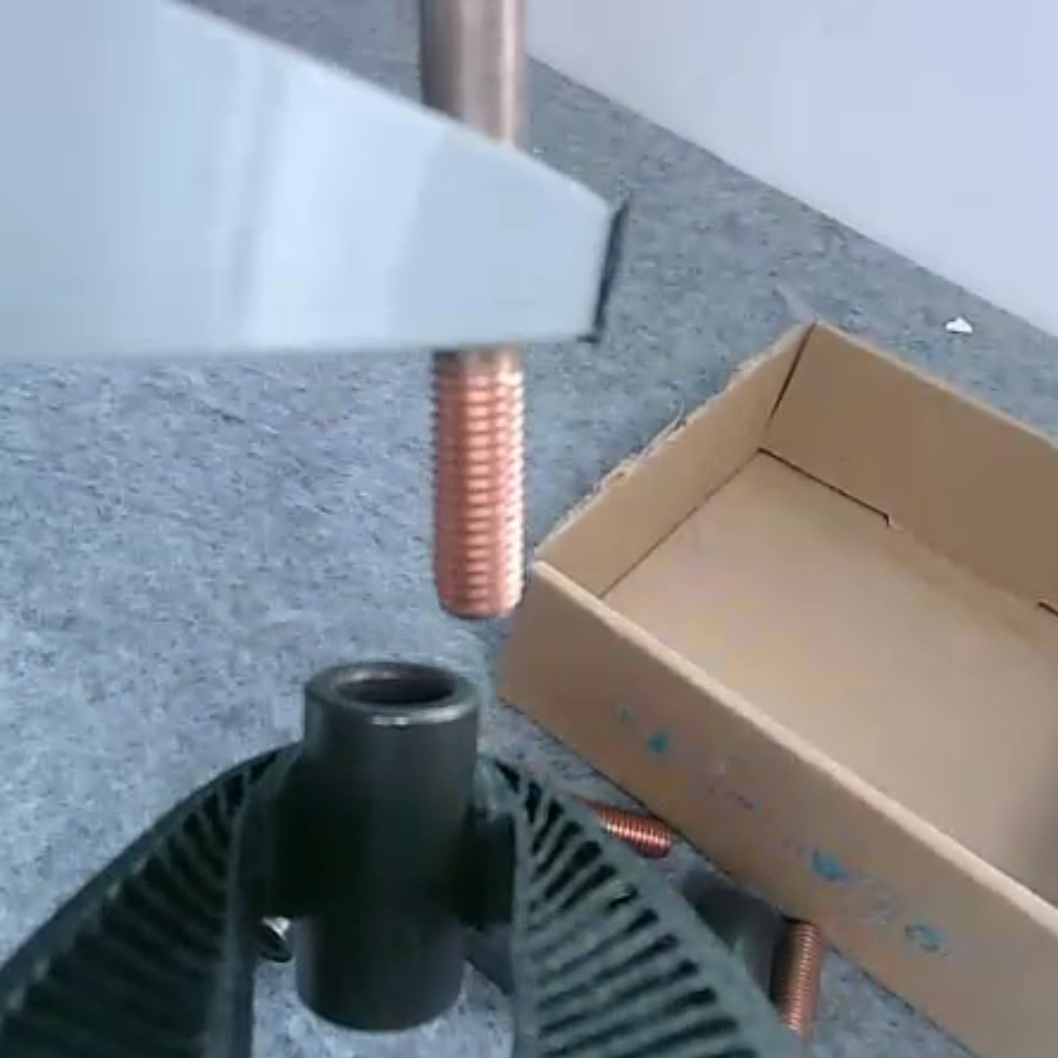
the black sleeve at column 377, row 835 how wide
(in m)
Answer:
Approximately 0.018 metres.
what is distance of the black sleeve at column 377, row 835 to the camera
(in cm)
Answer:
Approximately 10.8 centimetres.
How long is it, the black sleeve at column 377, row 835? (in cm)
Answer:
Approximately 3.9 centimetres.
